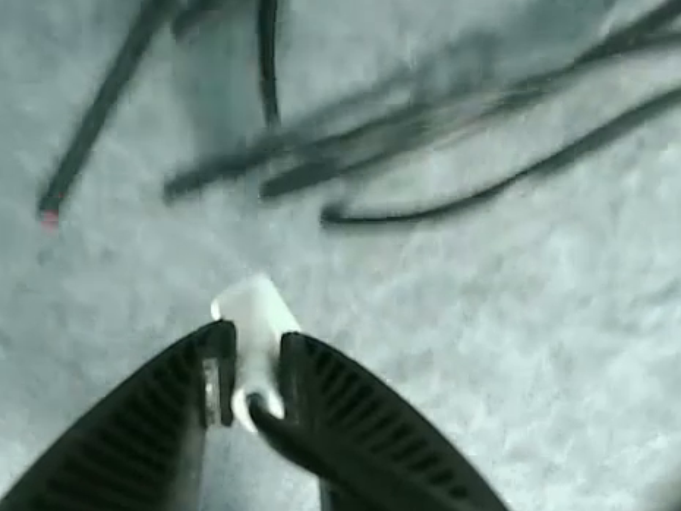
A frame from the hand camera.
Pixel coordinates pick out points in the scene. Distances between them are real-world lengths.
Question: I'd like to know the distance between point x=91, y=324 and point x=38, y=215.
Answer: Close to 35 mm.

Question: I'd like to know the distance between point x=538, y=290 and point x=629, y=155.
Answer: Close to 43 mm.

Question: I'd like to know the distance between point x=71, y=56 and point x=216, y=453.
Answer: Close to 124 mm.

